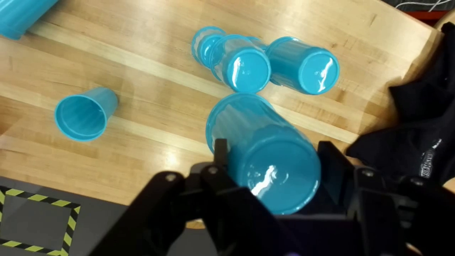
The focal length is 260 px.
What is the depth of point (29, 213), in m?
1.710
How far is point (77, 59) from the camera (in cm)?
47.9
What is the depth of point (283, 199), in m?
0.156
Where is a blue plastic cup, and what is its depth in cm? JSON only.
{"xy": [304, 64], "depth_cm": 29.1}
